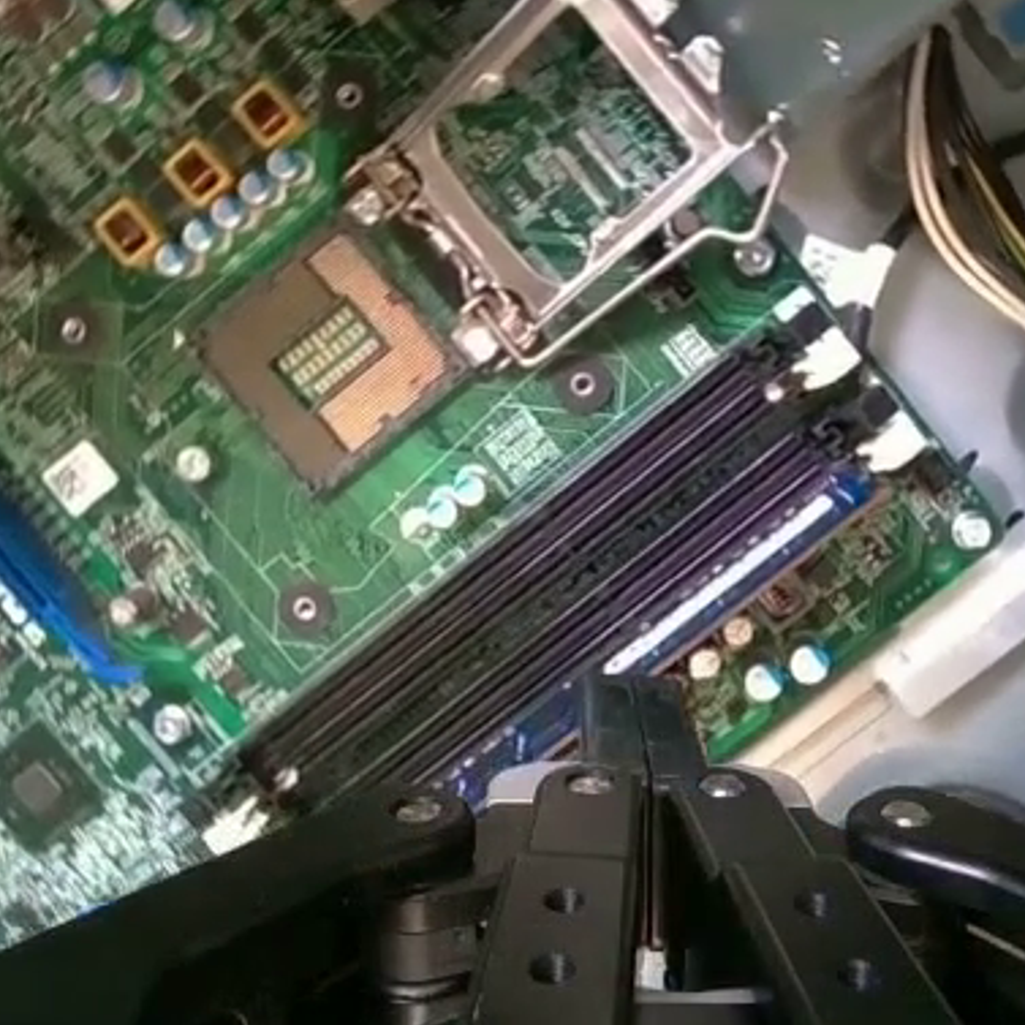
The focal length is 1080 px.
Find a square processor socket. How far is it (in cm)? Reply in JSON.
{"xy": [322, 349], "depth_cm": 22.1}
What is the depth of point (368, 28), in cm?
21.5
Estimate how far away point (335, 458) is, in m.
0.22
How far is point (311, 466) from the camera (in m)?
0.22
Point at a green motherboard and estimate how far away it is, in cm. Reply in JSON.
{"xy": [85, 229], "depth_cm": 22.0}
